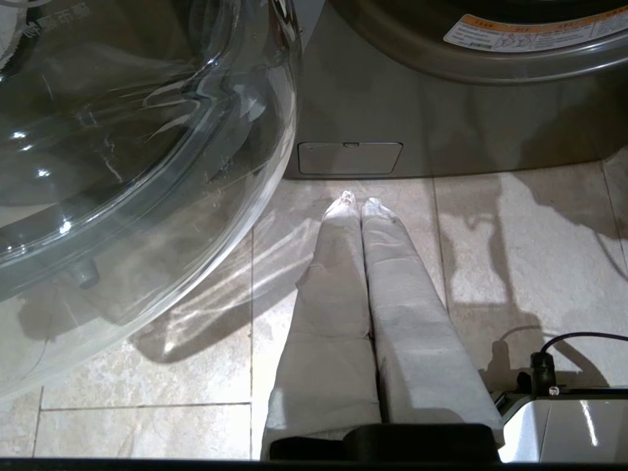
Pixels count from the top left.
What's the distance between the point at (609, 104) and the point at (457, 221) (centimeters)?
28.4 cm

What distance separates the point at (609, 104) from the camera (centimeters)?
59.7 cm

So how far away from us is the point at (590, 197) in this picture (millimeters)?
787 mm

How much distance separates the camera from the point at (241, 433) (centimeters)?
66.8 cm

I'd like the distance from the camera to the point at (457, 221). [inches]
30.4 in

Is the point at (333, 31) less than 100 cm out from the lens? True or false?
True

